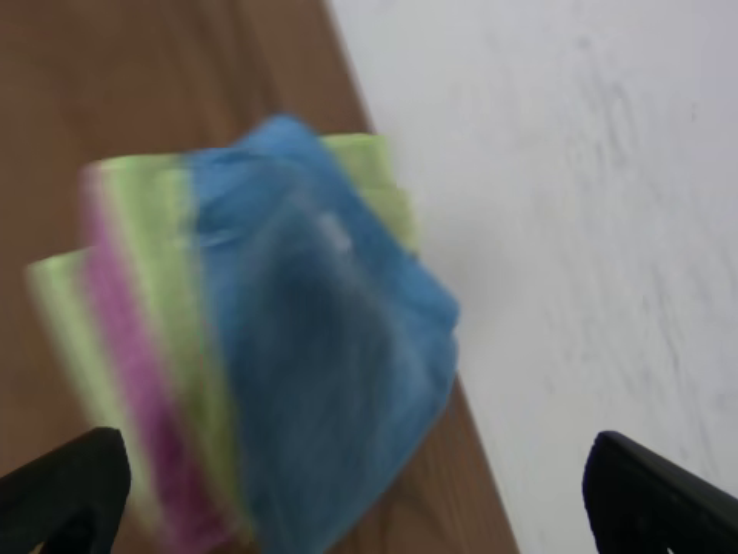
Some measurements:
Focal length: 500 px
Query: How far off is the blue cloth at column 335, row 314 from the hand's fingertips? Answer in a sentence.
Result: The blue cloth at column 335, row 314 lies roughly 121 millimeters from the fingertips.
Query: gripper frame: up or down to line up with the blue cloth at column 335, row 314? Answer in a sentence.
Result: In the end effector's frame, pointing straight at the blue cloth at column 335, row 314 requires the gripper to move down.
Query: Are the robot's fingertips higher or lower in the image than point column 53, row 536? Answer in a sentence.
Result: In the image, the robot's fingertips appear higher than point column 53, row 536.
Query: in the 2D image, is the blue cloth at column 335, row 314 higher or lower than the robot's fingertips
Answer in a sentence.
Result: In the 2D image, the blue cloth at column 335, row 314 appears higher than the robot's fingertips.
